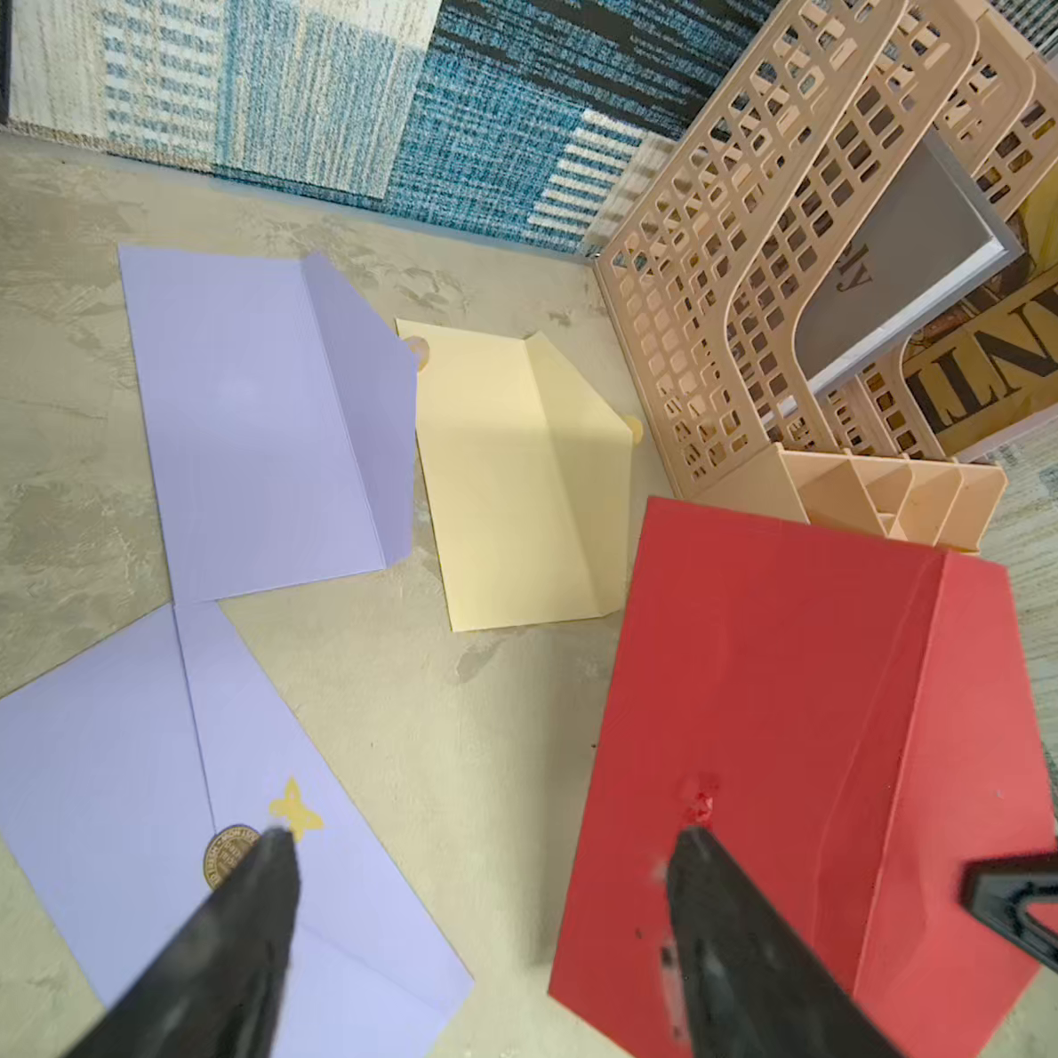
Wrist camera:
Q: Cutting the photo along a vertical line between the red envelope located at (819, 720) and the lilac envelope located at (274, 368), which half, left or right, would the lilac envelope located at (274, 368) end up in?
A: left
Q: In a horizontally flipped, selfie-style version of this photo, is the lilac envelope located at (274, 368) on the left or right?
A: right
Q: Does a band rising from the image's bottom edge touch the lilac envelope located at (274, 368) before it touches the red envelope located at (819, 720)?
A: no
